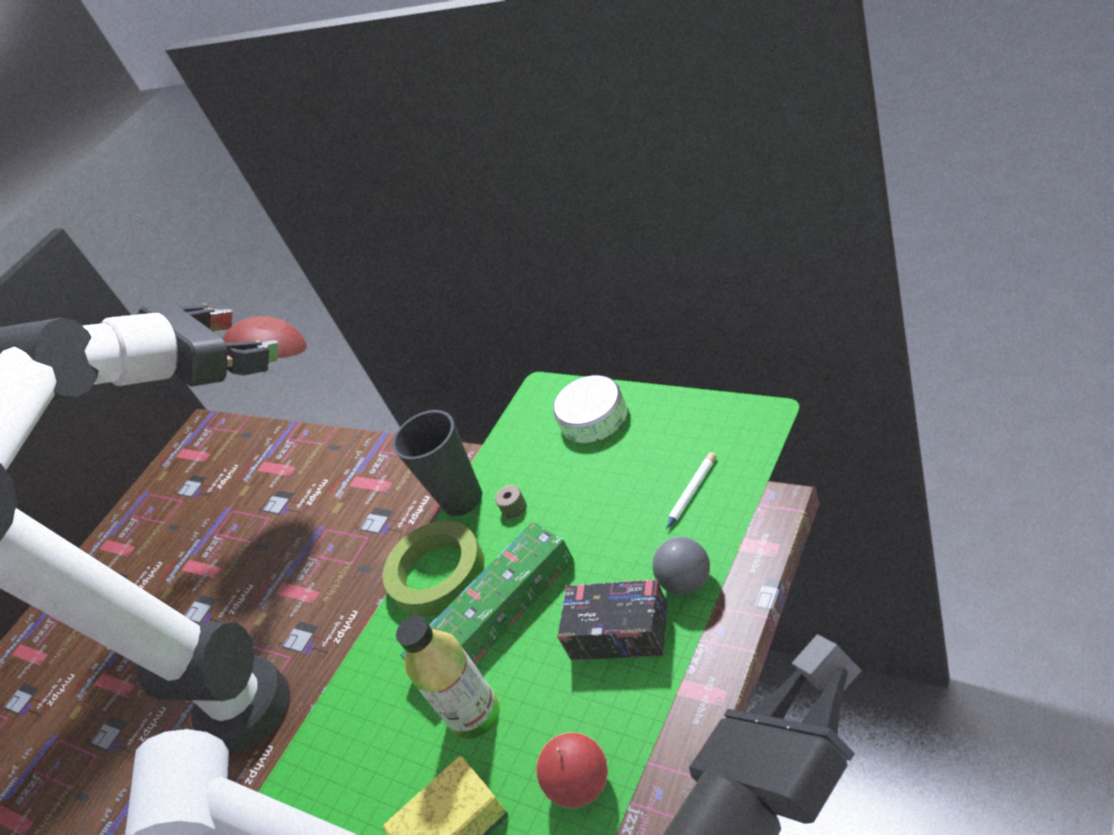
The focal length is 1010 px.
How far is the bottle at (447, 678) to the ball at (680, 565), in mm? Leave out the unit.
241

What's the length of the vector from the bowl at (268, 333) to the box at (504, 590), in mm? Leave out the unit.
388

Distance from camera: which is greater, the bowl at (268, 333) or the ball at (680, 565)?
bowl

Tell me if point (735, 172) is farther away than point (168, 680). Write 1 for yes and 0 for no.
1

